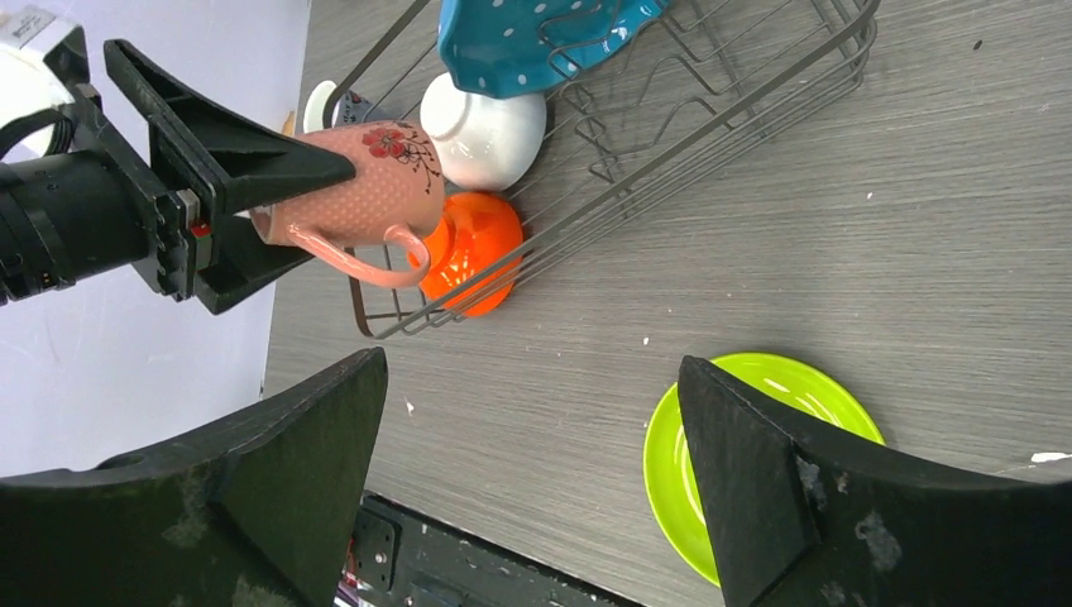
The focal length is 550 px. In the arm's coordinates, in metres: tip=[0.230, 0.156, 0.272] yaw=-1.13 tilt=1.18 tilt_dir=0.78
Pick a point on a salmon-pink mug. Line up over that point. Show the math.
Salmon-pink mug: at (377, 209)
Going straight down, the gripper lands at: (789, 389)
Gap right in the picture: about -0.173 m
Gap up in the picture: about 0.105 m
Picture right, in the arm's axes = (cos(yaw), sin(yaw)) = (cos(-1.13), sin(-1.13)) = (0.427, -0.904)
Picture up, in the arm's axes = (-sin(yaw), cos(yaw)) = (0.904, 0.427)
Move = gap right * picture right + gap up * picture up = -0.173 * (0.427, -0.904) + 0.105 * (0.904, 0.427) = (0.021, 0.201) m
Target = tip + move = (0.230, 0.156) + (0.021, 0.201) = (0.251, 0.357) m
Distance to move = sqrt(0.021^2 + 0.201^2) = 0.202 m
Lined up already (within 0.02 m)? 0.202 >= 0.02, so no
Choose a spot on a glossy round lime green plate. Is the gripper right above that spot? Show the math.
Glossy round lime green plate: at (779, 376)
Going straight down, the gripper lands at: (789, 389)
Gap right in the picture: about -0.001 m
Gap up in the picture: about 0.008 m
Picture right, in the arm's axes = (cos(yaw), sin(yaw)) = (cos(-1.13), sin(-1.13)) = (0.427, -0.904)
Picture up, in the arm's axes = (-sin(yaw), cos(yaw)) = (0.904, 0.427)
Move = gap right * picture right + gap up * picture up = -0.001 * (0.427, -0.904) + 0.008 * (0.904, 0.427) = (0.007, 0.004) m
Target = tip + move = (0.230, 0.156) + (0.007, 0.004) = (0.237, 0.160) m
Distance to move = sqrt(0.007^2 + 0.004^2) = 0.008 m
Lined up (within 0.02 m)? 0.008 < 0.02, so yes
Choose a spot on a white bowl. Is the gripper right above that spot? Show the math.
White bowl: at (486, 132)
Going straight down, the gripper lands at: (789, 389)
Gap right in the picture: about -0.192 m
Gap up in the picture: about 0.205 m
Picture right, in the arm's axes = (cos(yaw), sin(yaw)) = (cos(-1.13), sin(-1.13)) = (0.427, -0.904)
Picture up, in the arm's axes = (-sin(yaw), cos(yaw)) = (0.904, 0.427)
Move = gap right * picture right + gap up * picture up = -0.192 * (0.427, -0.904) + 0.205 * (0.904, 0.427) = (0.103, 0.261) m
Target = tip + move = (0.230, 0.156) + (0.103, 0.261) = (0.333, 0.417) m
Distance to move = sqrt(0.103^2 + 0.261^2) = 0.281 m
Lined up (within 0.02 m)? 0.281 >= 0.02, so no
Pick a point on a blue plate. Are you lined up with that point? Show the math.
Blue plate: at (518, 44)
Going straight down, the gripper lands at: (789, 389)
Gap right in the picture: about -0.137 m
Gap up in the picture: about 0.246 m
Picture right, in the arm's axes = (cos(yaw), sin(yaw)) = (cos(-1.13), sin(-1.13)) = (0.427, -0.904)
Picture up, in the arm's axes = (-sin(yaw), cos(yaw)) = (0.904, 0.427)
Move = gap right * picture right + gap up * picture up = -0.137 * (0.427, -0.904) + 0.246 * (0.904, 0.427) = (0.164, 0.229) m
Target = tip + move = (0.230, 0.156) + (0.164, 0.229) = (0.394, 0.385) m
Distance to move = sqrt(0.164^2 + 0.229^2) = 0.282 m
Lined up (within 0.02 m)? 0.282 >= 0.02, so no
